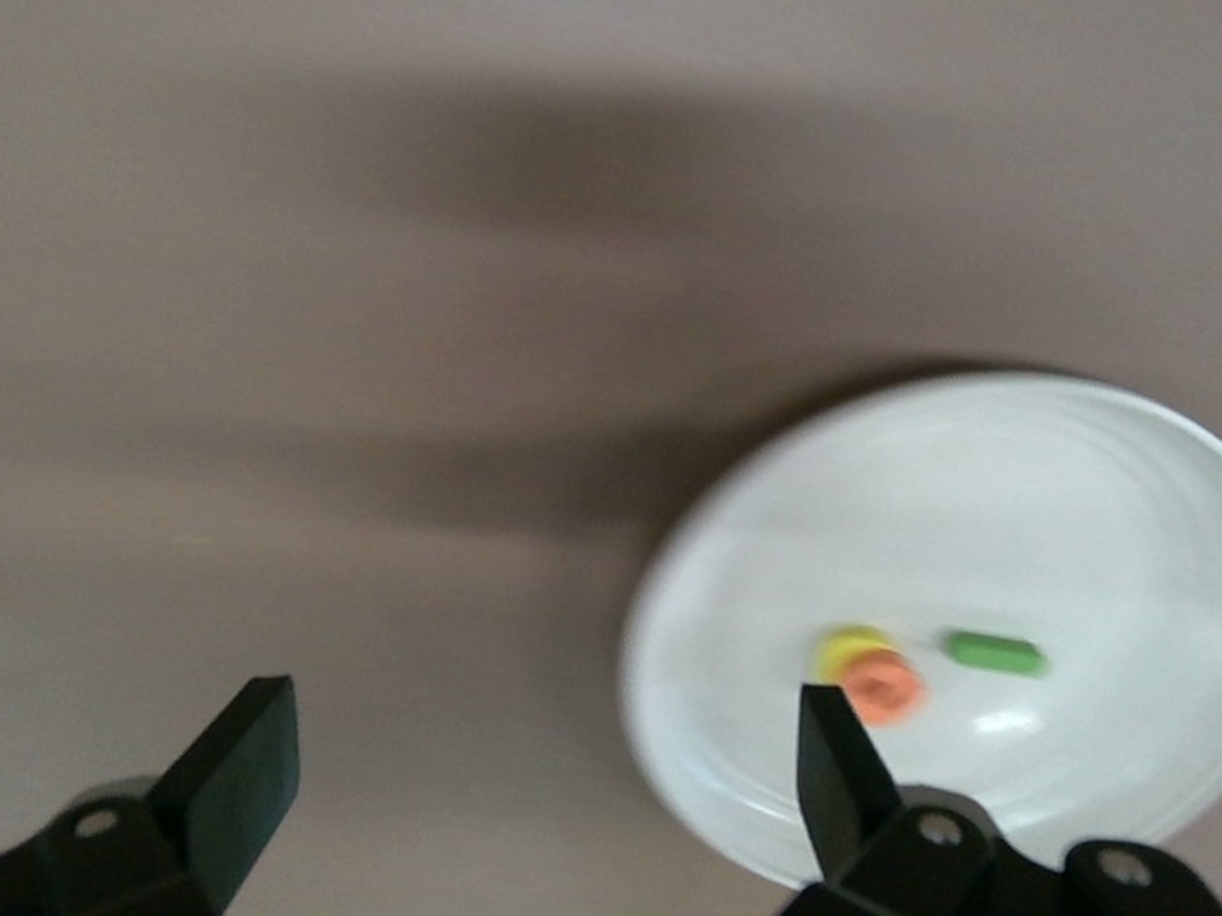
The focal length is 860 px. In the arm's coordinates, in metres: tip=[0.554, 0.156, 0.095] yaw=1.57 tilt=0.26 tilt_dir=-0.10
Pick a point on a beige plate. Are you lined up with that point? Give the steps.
Beige plate: at (1090, 518)
Going straight down, the gripper lands at: (579, 469)
Gap right in the image ≈ 0.154 m
Gap up in the image ≈ -0.014 m
Image right, in the arm's axes = (cos(yaw), sin(yaw)) = (cos(1.57), sin(1.57)) = (0.001, 1.000)
Image up, in the arm's axes = (-sin(yaw), cos(yaw)) = (-1.000, 0.001)
Move = gap right * image right + gap up * image up = 0.154 * (0.001, 1.000) + (-0.014) * (-1.000, 0.001) = (0.014, 0.154) m
Goal = tip + move = (0.554, 0.156) + (0.014, 0.154) = (0.568, 0.310) m
Distance to move = sqrt(0.014^2 + 0.154^2) = 0.155 m
Lined up (within 0.02 m)? 0.155 >= 0.02, so no
